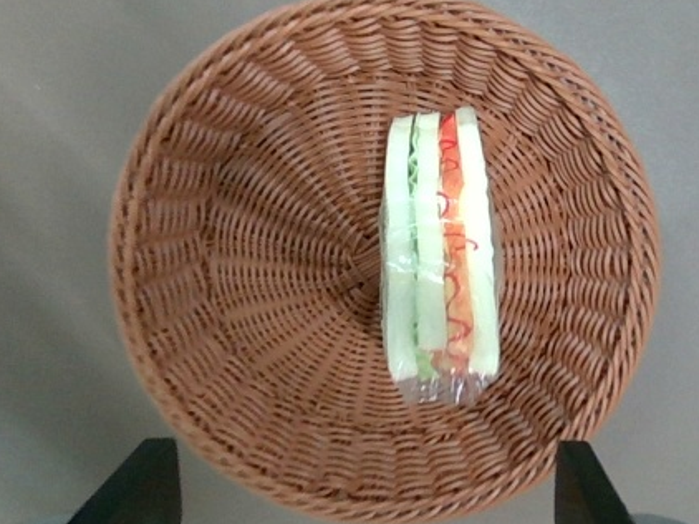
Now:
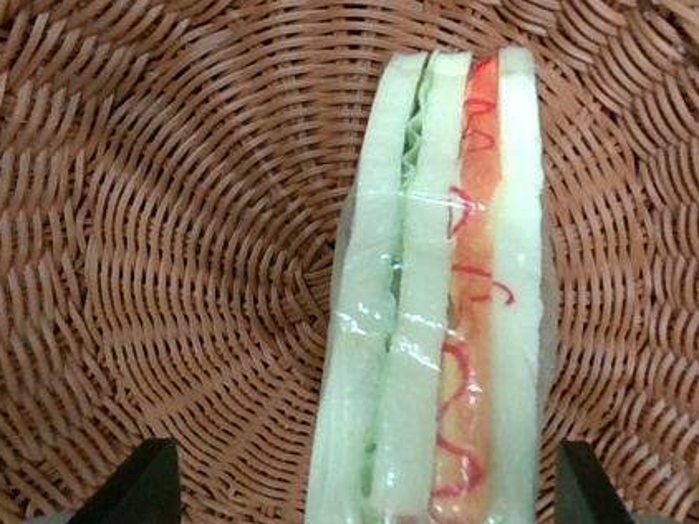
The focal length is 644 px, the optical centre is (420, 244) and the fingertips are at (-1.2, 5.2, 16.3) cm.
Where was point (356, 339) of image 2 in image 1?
[400, 275]
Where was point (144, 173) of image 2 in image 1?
[244, 206]
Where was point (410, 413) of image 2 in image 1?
[432, 306]
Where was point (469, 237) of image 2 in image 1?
[451, 218]
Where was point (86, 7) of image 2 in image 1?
[211, 113]
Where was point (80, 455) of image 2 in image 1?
[221, 389]
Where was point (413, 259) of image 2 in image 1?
[422, 232]
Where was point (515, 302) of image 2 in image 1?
[479, 248]
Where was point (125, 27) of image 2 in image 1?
[229, 120]
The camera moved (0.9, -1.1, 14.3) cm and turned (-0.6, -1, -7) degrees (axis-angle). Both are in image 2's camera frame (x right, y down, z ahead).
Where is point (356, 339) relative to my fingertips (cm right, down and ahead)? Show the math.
In image 1: (400, 275)
Lens distortion: small
Without the rotation = (400, 275) rotated by (0.6, 1, 7) degrees = (408, 266)
Shift in y = 266 - 339 = -73 px
Pixels from centre = 266 - 244 = 22 px
Depth = (focal length * move down - pixels from centre * move ahead) / shift = (644 * (-1.1) - 22 * 14.3) / (-73) = (-708.4 - 314.6) / (-73) = -1023 / (-73) = 14.0 cm
Right of the camera = (x - centre x) * depth / focal length = (356 - 420) * 14.0 / 644 = -1.4 cm
Down from the camera = (y - centre y) * depth / focal length = (339 - 244) * 14.0 / 644 = 2.1 cm
From the fingertips = (right, down, depth) - fingertips = (-1.4, 2.1, 14.0) - (-1.2, 5.2, 16.3) = (-0.2, -3.1, -2.3) cm
Between the fingers? no
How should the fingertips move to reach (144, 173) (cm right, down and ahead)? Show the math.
In image 1: (244, 206)
Lens distortion: small
Without the rotation = (244, 206) rotated by (0.6, 1, 7) degrees = (262, 179)
Shift in x = 262 - 144 = 118 px
Pixels from centre = 262 - 420 = -158 px
Depth = (focal length * move right - pixels from centre * move ahead) / shift = (644 * 0.9 - (-158) * 14.3) / 118 = (579.6 - (-2259.4)) / 118 = 2839 / 118 = 24.1 cm
Right of the camera = (x - centre x) * depth / focal length = (144 - 420) * 24.1 / 644 = -10.3 cm
Down from the camera = (y - centre y) * depth / focal length = (173 - 244) * 24.1 / 644 = -2.7 cm
From the fingertips = (right, down, depth) - fingertips = (-10.3, -2.7, 24.1) - (-1.2, 5.2, 16.3) = (-9.1, -7.9, 7.8) cm
Between the fingers? no
